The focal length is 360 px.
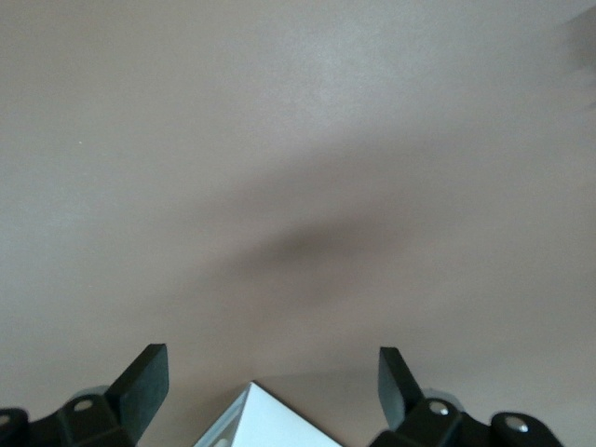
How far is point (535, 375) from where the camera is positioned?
401mm

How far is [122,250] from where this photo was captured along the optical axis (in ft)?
1.33

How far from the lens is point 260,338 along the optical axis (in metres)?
0.42

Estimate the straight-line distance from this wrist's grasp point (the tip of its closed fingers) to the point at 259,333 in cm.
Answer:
26.6

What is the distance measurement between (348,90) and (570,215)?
9.75 inches

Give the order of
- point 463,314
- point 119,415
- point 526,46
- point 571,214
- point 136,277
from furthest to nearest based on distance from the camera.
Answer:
point 136,277 > point 463,314 > point 571,214 > point 526,46 > point 119,415

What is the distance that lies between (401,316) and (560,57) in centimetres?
28.4

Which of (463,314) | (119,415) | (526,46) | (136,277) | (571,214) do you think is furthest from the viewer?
(136,277)

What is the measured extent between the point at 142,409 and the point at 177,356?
34.2 centimetres

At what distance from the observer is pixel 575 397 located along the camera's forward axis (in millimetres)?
404

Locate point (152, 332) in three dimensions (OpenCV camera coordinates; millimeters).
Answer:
(-179, 131, 433)

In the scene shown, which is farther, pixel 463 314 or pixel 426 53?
pixel 463 314

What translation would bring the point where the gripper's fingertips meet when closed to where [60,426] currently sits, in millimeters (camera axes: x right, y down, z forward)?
(-57, -3, -63)

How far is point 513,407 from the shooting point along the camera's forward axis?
416mm

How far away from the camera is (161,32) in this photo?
1.104 ft

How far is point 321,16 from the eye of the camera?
1.050ft

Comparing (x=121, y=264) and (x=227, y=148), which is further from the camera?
(x=121, y=264)

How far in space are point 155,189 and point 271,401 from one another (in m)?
0.28

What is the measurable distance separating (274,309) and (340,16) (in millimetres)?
303

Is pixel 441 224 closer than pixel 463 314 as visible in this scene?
Yes

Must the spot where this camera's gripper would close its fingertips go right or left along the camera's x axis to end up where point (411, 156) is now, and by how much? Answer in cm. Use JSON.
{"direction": "right", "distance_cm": 11.8}

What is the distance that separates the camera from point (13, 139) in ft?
1.25

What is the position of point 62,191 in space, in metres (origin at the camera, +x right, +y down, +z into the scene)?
(-0.260, -0.037, 0.392)

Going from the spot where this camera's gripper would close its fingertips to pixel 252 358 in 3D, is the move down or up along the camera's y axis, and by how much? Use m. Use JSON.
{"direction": "down", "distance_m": 0.101}

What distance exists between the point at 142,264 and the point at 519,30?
0.44 m

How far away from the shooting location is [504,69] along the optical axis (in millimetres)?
318

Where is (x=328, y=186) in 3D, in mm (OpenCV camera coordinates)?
(28, -38, 363)
